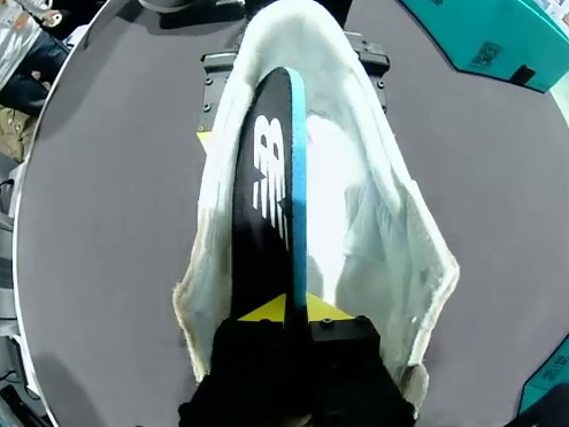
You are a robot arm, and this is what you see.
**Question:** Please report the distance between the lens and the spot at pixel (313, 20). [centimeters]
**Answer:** 7.4

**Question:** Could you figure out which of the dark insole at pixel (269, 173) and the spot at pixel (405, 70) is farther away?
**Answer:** spot at pixel (405, 70)

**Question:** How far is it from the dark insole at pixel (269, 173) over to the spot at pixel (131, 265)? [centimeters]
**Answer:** 14.7

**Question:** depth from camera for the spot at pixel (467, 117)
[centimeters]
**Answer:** 19.3

